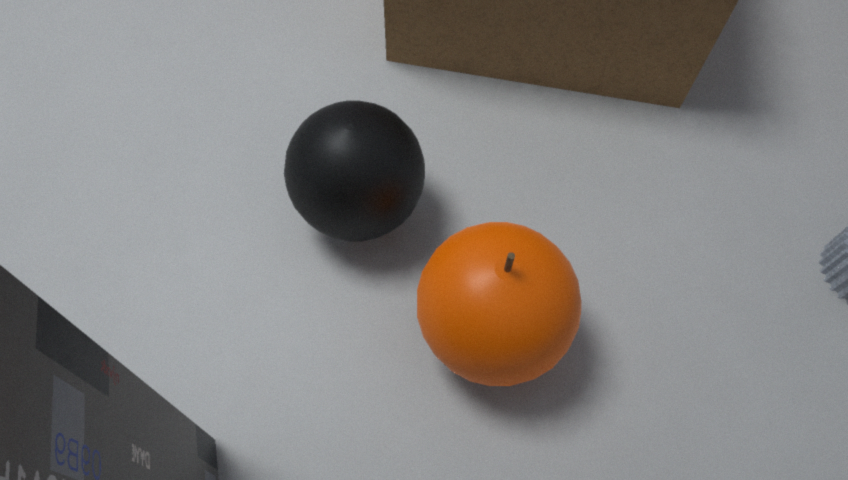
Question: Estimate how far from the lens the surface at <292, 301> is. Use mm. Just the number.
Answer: 278

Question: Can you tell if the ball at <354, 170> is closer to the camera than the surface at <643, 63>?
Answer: yes

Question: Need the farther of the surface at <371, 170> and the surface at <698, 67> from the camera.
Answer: surface at <698, 67>

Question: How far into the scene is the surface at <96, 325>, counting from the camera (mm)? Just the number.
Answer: 271

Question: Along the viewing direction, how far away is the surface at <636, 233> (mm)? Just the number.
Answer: 297

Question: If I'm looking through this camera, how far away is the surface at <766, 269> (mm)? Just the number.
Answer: 289

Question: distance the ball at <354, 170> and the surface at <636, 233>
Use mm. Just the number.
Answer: 137

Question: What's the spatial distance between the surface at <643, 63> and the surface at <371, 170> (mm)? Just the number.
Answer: 154

